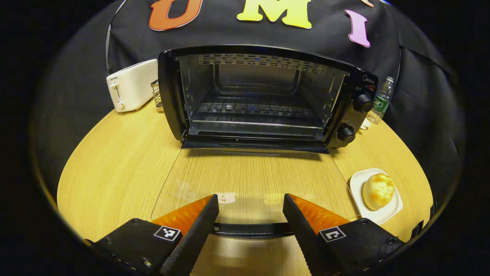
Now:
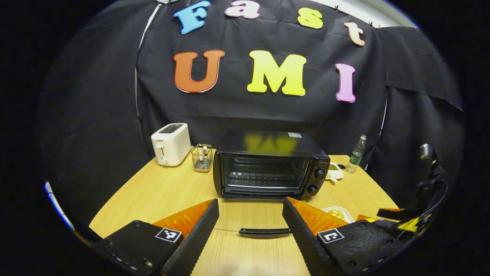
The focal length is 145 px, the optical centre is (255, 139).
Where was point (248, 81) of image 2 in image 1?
[239, 11]
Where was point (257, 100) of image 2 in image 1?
[251, 30]
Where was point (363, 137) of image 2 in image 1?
[389, 80]
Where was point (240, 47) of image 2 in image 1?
out of view
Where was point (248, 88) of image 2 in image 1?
[239, 17]
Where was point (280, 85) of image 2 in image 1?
[280, 16]
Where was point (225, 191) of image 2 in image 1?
[190, 135]
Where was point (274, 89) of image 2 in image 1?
[272, 19]
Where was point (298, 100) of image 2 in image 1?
[302, 33]
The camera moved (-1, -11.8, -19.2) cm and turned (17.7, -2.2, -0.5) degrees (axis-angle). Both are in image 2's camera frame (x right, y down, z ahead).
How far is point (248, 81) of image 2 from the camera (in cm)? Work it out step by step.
In image 1: (239, 11)
Lens distortion: too large to triangulate
Depth by eye ~ 74.9 cm
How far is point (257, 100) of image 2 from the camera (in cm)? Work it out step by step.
In image 1: (251, 30)
Lens distortion: too large to triangulate
Depth by eye ~ 78.0 cm
